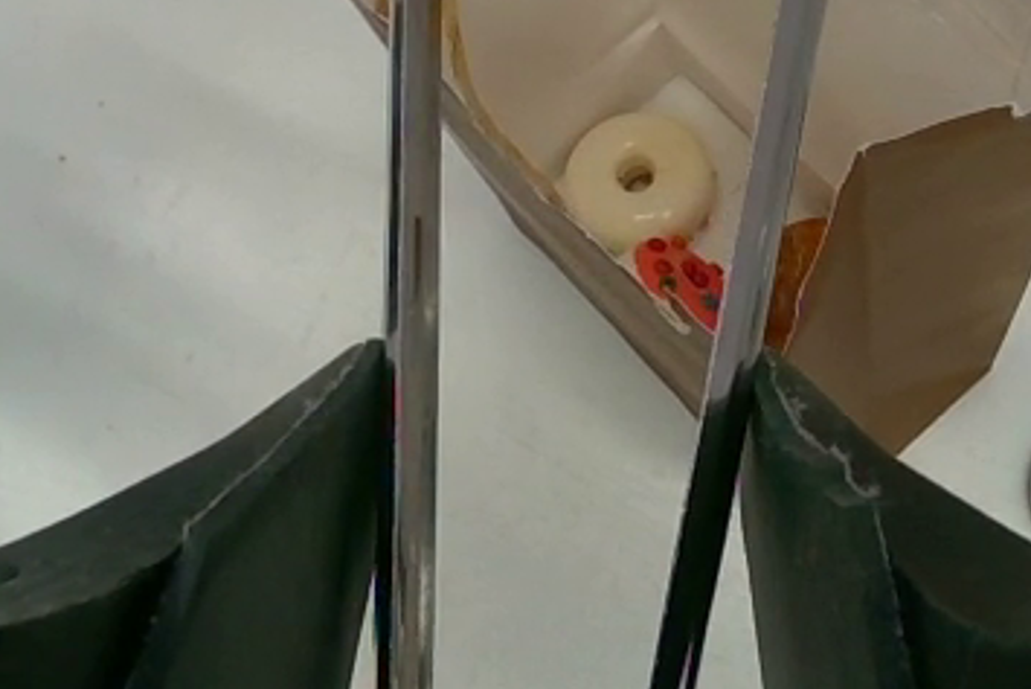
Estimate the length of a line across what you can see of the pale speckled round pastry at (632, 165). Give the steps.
Actual size ≈ 5.9 cm
Endpoints: (619, 118), (653, 236)
Size in the image = √((653 − 619)² + (236 − 118)²) = 123 px
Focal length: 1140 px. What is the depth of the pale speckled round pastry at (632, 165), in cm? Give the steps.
Depth = focal length × actual size ÷ size in the image = 1140 × 5.9 ÷ 123 = 54.7 cm
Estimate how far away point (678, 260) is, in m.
0.503
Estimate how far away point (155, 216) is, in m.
0.614
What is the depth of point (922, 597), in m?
0.071
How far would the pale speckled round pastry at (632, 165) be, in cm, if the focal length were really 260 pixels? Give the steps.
Depth = focal length × actual size ÷ size in the image = 260 × 5.9 ÷ 123 = 12.5 cm
